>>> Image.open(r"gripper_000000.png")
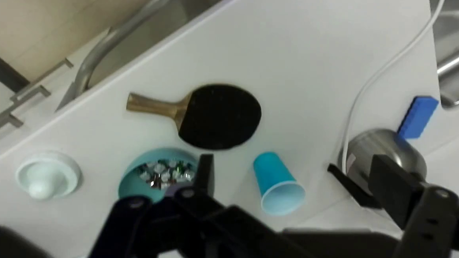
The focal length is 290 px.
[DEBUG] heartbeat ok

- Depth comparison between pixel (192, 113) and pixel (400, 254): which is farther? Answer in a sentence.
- Pixel (192, 113) is the farther one.
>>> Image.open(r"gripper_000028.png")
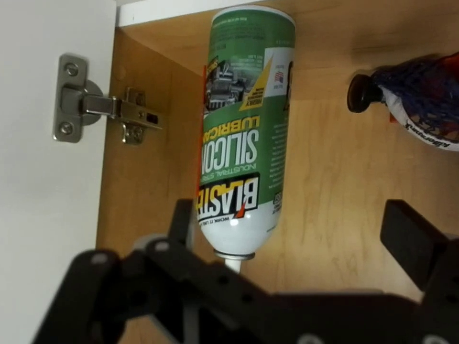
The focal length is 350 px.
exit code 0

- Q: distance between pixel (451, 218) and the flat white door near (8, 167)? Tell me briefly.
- Best guess: 45.3 cm.
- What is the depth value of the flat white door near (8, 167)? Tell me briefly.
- Estimated at 24.1 cm.
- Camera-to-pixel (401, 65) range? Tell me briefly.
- 33.2 cm from the camera.
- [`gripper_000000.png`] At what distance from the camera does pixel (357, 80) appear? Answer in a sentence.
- It's 55.7 cm away.
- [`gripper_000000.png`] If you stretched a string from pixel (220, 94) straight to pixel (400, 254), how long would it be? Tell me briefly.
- Estimated: 44.3 cm.
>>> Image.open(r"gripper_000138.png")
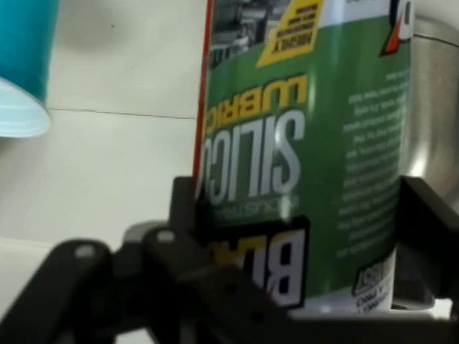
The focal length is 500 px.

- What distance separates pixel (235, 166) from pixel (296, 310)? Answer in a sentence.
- It comes to 4.1 cm.
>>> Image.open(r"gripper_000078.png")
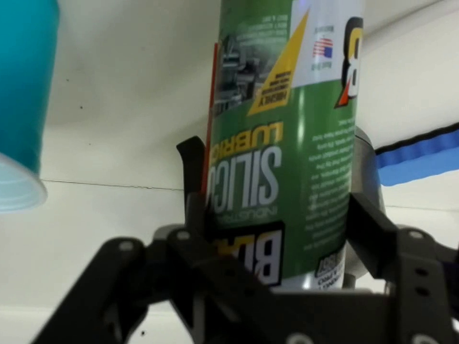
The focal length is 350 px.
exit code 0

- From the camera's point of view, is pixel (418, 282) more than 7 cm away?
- Yes
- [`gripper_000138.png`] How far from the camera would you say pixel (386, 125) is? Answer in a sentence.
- Its depth is about 13.8 cm.
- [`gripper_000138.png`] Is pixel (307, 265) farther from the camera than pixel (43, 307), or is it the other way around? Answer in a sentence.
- Pixel (307, 265) sits farther back.
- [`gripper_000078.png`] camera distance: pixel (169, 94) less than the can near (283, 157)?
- No
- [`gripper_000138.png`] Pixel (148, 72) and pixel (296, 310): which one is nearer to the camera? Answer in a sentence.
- That would be pixel (296, 310).
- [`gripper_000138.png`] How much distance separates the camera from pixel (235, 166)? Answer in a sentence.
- Its depth is about 13.4 cm.
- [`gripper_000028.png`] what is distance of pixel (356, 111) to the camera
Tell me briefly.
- Estimated at 36.7 cm.
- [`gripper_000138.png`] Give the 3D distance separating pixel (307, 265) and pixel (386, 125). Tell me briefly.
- Best guess: 4.4 cm.
